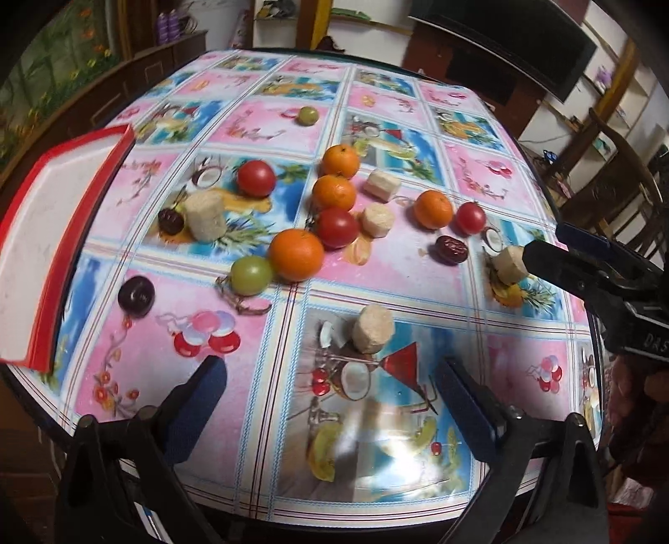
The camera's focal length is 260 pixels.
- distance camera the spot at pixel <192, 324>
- 153 mm
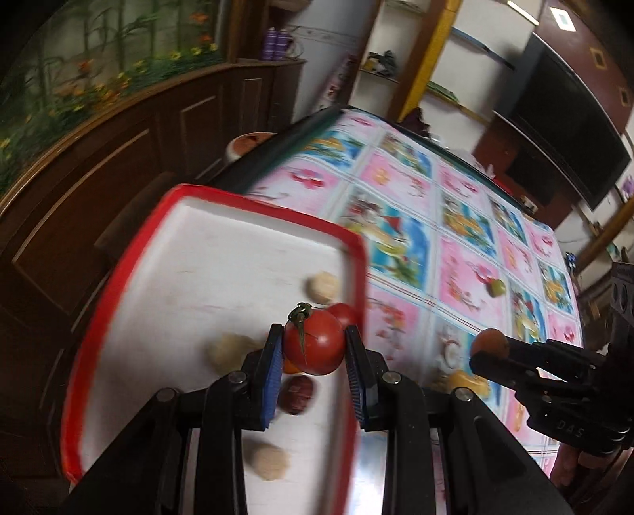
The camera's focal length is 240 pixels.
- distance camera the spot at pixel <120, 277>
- 152 mm
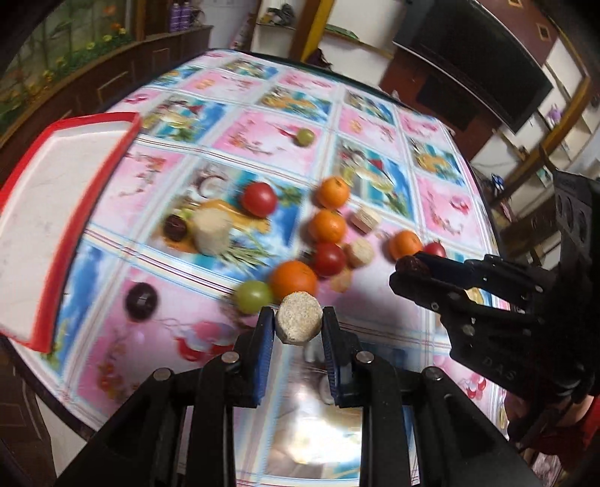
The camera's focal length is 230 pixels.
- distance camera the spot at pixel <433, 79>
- 1055 mm
